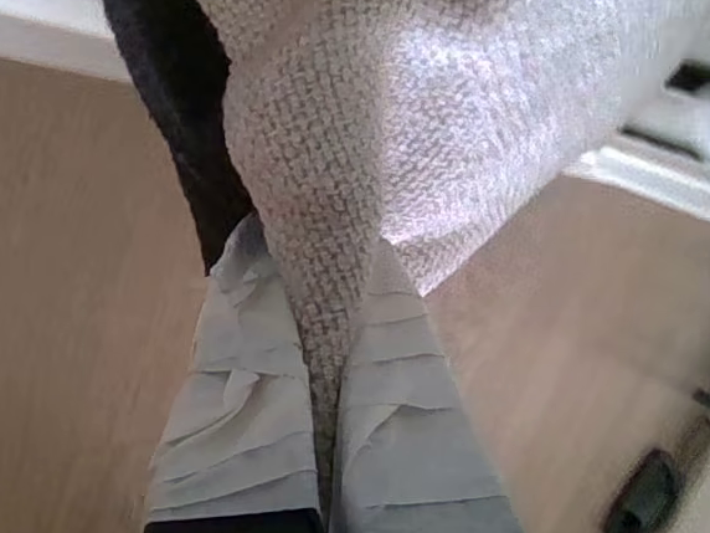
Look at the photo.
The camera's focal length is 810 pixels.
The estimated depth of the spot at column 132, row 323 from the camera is 44.5 centimeters.
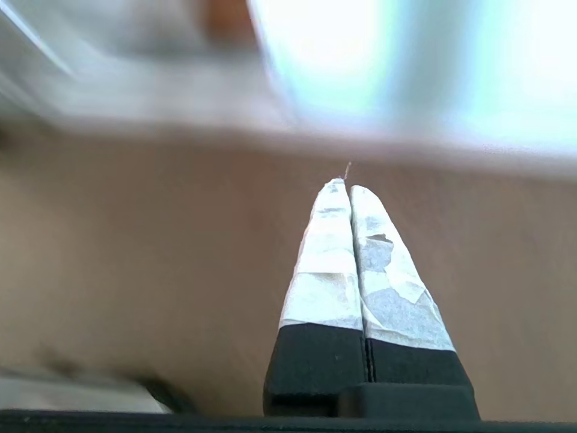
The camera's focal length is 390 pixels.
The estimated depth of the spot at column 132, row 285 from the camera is 76.5 centimeters.
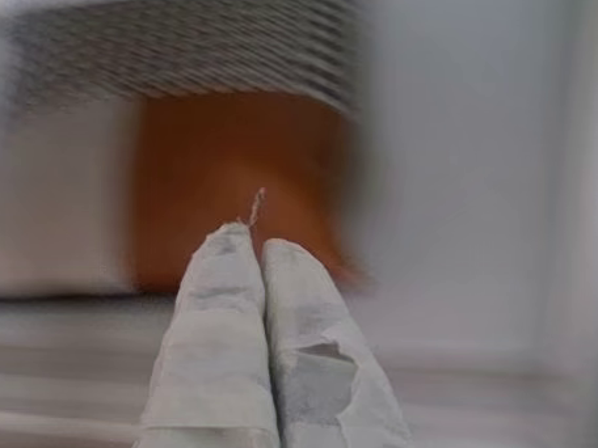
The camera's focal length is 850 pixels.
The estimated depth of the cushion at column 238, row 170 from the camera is 73.9 centimeters.
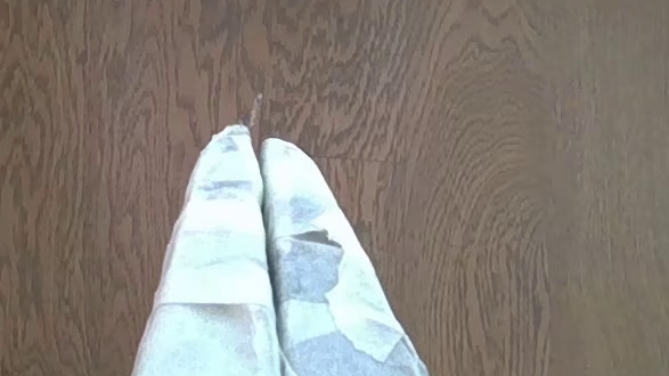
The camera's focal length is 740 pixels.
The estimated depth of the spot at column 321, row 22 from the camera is 71.6 centimeters.
